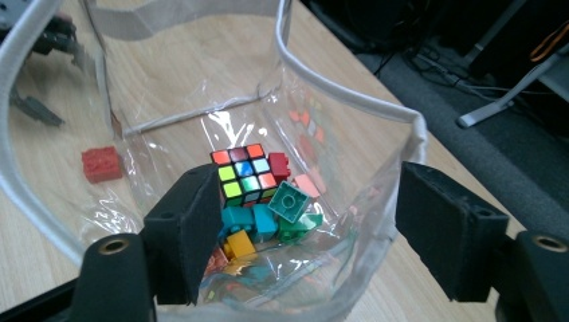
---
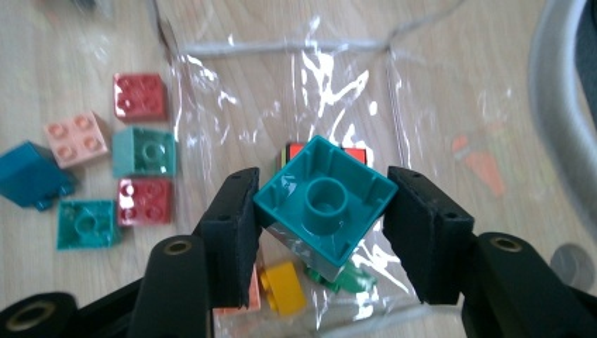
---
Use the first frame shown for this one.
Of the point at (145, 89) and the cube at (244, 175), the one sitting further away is the point at (145, 89).
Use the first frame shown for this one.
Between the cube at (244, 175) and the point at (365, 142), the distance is 21.7 cm.
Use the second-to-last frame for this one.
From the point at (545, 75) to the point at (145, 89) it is 189.5 cm.
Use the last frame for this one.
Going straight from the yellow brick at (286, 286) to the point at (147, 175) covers 12.2 cm.
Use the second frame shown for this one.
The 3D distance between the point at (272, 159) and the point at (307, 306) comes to 11.8 cm.
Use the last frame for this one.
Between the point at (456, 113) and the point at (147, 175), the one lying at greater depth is the point at (456, 113).
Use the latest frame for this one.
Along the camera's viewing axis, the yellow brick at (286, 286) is 20.6 cm out.
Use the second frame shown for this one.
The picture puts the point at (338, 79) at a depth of 27.5 cm.
